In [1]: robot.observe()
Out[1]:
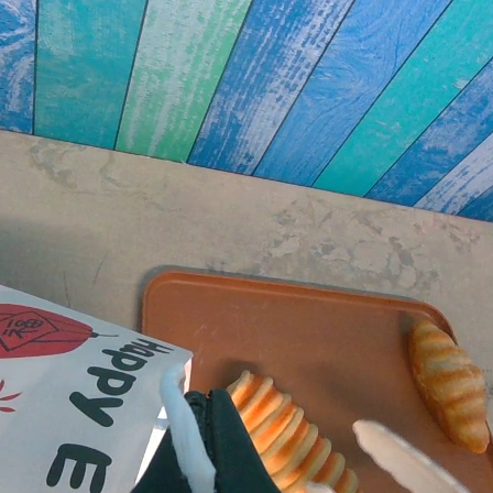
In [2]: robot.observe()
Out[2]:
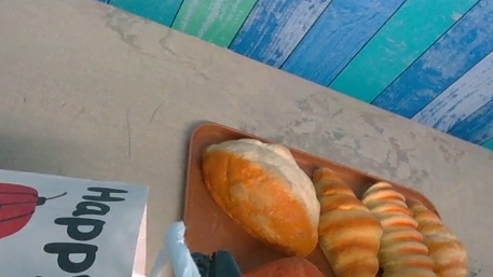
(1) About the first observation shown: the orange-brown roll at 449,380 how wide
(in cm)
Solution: 6.3
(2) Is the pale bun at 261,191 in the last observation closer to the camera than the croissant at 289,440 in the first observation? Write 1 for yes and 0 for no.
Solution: 0
